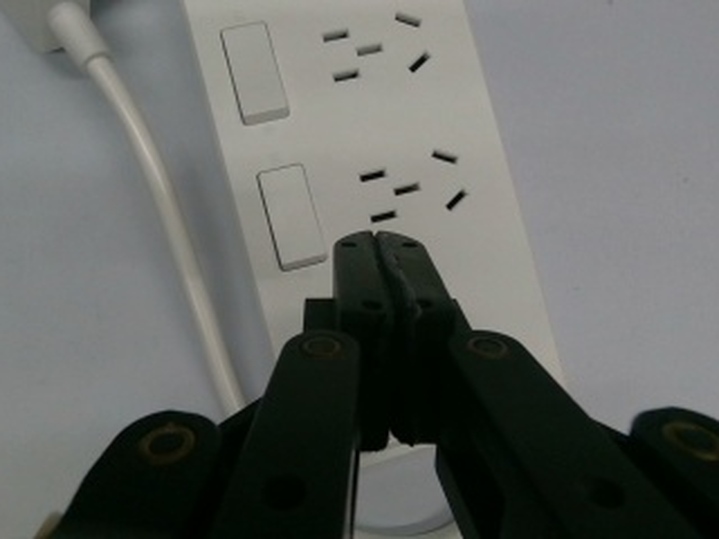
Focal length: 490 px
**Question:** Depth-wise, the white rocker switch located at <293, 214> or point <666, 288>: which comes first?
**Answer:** The white rocker switch located at <293, 214> is nearer the lens.

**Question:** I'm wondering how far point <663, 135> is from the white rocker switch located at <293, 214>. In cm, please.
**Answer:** That's roughly 14.6 centimeters.

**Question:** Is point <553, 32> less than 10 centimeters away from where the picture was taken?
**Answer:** No.

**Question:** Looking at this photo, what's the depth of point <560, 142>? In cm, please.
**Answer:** 18.1 centimeters.

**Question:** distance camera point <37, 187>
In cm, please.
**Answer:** 15.3 centimeters.

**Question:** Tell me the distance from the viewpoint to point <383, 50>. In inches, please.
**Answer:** Estimated at 5.8 inches.

